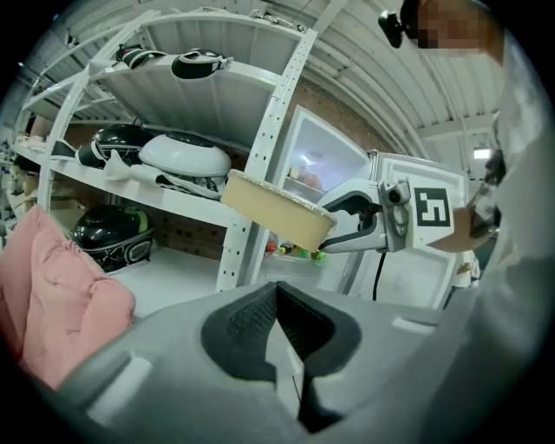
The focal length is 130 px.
is the point at <312, 256> more distant from the lens than the point at <391, 212>
(yes/no)
yes
dist the point at <335, 251> to the point at <373, 187>?
11.3cm
How far into the scene is the point at <208, 269>, counting from the camera?
74.0cm
Camera-to-point at <373, 187> range?
17.0cm
Which of the point at <244, 238> and the point at <335, 251> is at the front, depth-wise?
the point at <335, 251>
what depth is the point at <176, 146> at
29.7cm
distance the point at <312, 256> and the point at <176, 146>
73.7cm
